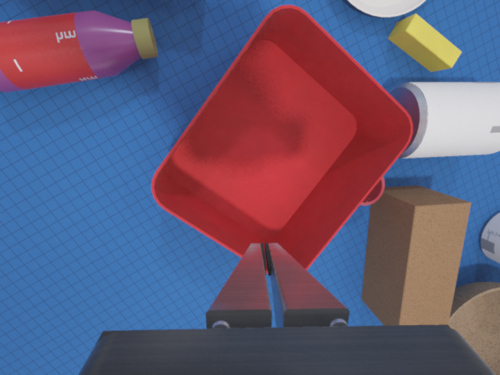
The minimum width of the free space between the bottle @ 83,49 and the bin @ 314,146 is 56 mm.
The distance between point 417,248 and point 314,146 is 146 mm.
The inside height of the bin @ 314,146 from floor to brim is 87 mm.
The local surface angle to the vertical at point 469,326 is 90 deg.
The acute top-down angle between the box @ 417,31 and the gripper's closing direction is 30 deg.
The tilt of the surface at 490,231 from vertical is 0 deg.
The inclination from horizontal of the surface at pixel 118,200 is 0 deg.
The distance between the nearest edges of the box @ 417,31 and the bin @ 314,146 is 80 mm.
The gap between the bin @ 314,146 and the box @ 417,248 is 58 mm.
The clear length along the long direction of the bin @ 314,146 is 173 mm.
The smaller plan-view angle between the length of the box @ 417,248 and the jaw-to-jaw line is 90 deg.
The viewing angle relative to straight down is 17 deg.
